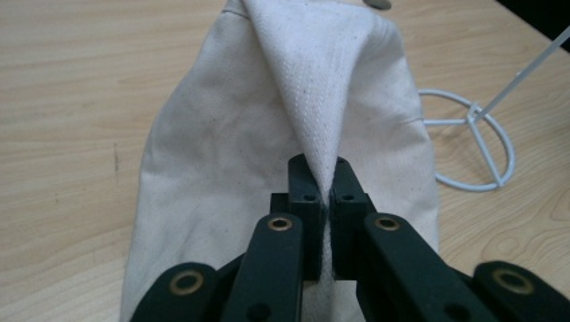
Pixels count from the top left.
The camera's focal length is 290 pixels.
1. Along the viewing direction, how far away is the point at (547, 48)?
9.0 in
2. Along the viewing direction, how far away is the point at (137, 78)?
11.8 in
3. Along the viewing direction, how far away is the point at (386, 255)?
2.4 in
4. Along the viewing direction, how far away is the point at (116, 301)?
7.5 in
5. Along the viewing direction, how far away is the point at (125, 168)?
9.6 in
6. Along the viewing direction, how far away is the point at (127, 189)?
9.2 in
